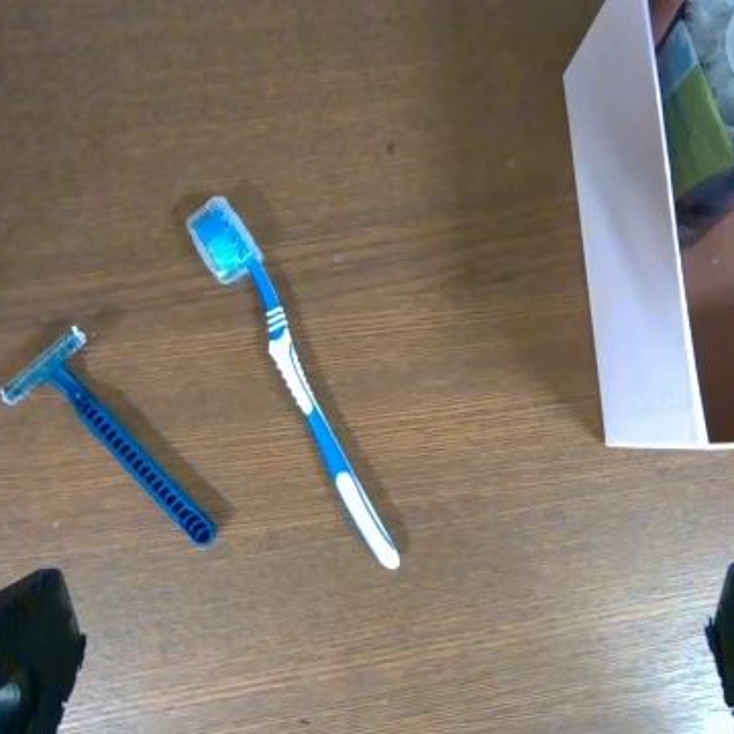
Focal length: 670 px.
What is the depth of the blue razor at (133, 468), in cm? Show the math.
Actual size ≈ 11.2 cm
Edges: (36, 360), (202, 545)
Size in pixels = sqrt((202 - 36)^2 + (545 - 360)^2) = 249 px
Depth = focal length * actual size / size in pixels = 670 * 11.2 / 249 = 30.1 cm
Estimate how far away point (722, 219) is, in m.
0.333
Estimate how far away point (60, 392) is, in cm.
30.7
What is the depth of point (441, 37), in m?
0.339
